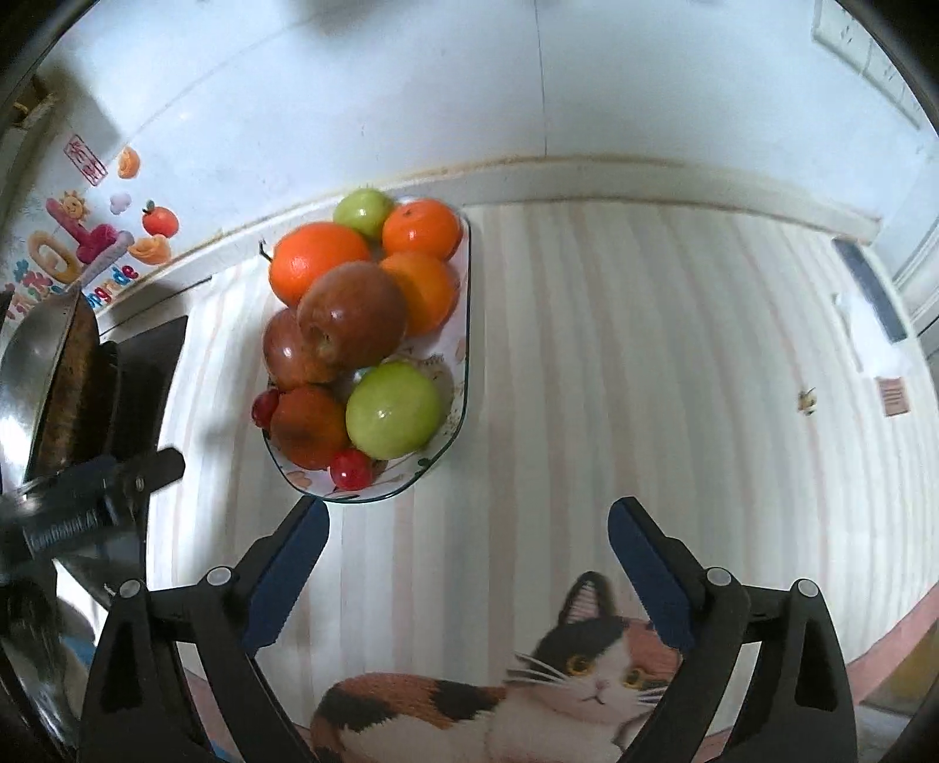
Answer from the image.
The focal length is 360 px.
<question>With a close-up lens at one fixed working distance, which of the small red fruit at (350, 470) or the large green apple at (392, 411) would take less scanning to image completely?</question>
<answer>the small red fruit</answer>
<question>Would the large green apple at (392, 411) fit inside a box that only just holds the small red fruit at (350, 470)?</question>
<answer>no</answer>
